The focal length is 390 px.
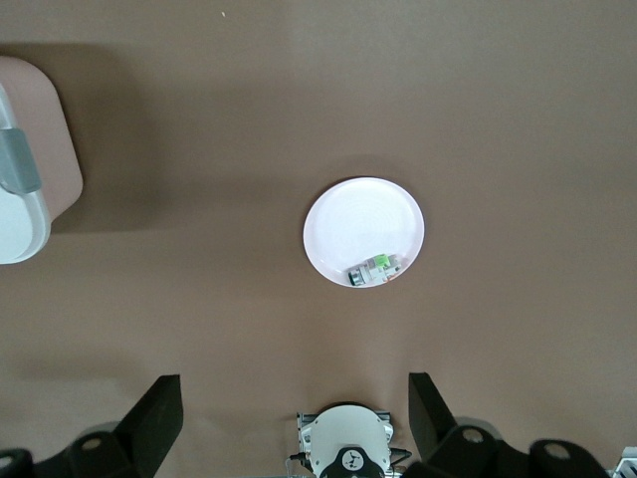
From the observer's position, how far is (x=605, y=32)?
49.0 cm

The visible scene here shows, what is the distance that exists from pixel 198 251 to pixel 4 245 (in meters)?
0.244

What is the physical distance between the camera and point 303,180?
1.858 ft

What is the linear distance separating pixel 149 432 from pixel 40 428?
2.938 feet

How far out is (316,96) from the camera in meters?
0.516

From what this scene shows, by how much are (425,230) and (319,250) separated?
169 mm

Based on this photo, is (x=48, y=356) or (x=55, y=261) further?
(x=48, y=356)

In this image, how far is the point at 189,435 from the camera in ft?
2.616

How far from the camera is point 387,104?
1.713 ft

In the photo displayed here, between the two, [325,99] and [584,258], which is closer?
[325,99]

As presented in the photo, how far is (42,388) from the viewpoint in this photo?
0.730 meters

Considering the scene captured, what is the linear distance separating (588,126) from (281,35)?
44.5 centimetres

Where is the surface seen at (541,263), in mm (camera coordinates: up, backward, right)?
(-38, -637, 369)

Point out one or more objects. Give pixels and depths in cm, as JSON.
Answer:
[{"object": "pink plate", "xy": [358, 224], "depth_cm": 59.3}]

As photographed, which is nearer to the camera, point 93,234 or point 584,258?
point 93,234

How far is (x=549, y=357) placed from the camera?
2.390 ft

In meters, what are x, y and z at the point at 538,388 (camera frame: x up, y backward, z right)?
(-0.297, -0.765, 0.438)

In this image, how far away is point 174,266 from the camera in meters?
0.622
